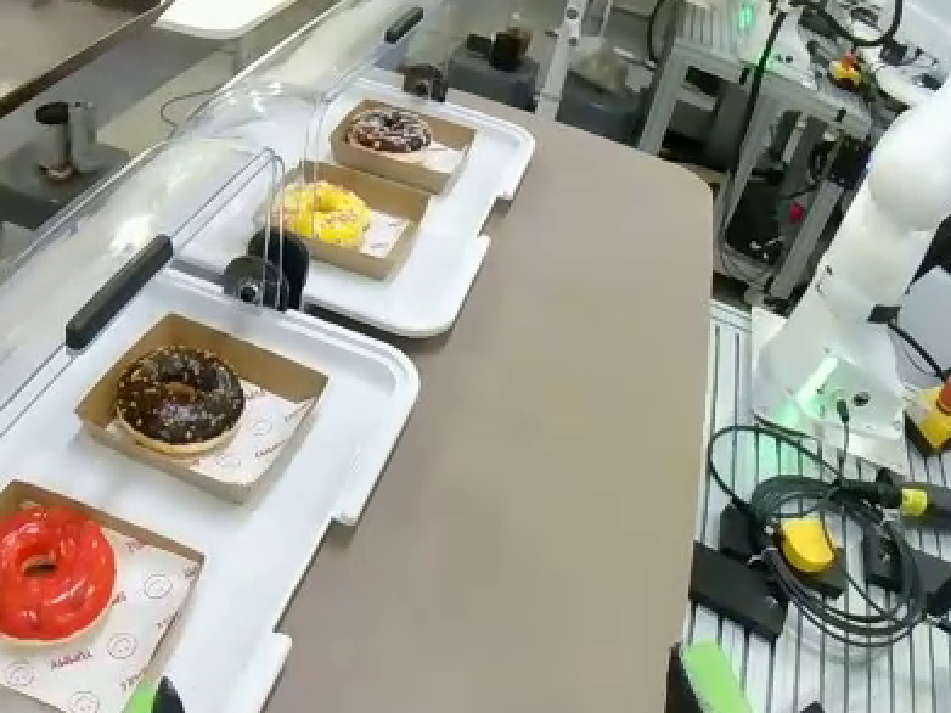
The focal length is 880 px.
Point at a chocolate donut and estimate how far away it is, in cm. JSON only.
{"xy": [181, 400], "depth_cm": 61.7}
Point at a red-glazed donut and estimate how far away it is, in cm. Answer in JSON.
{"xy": [40, 565], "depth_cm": 50.7}
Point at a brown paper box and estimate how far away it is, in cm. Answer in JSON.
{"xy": [261, 366], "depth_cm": 66.7}
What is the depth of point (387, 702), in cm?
51.8
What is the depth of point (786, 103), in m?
2.093
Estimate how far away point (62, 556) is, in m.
0.506
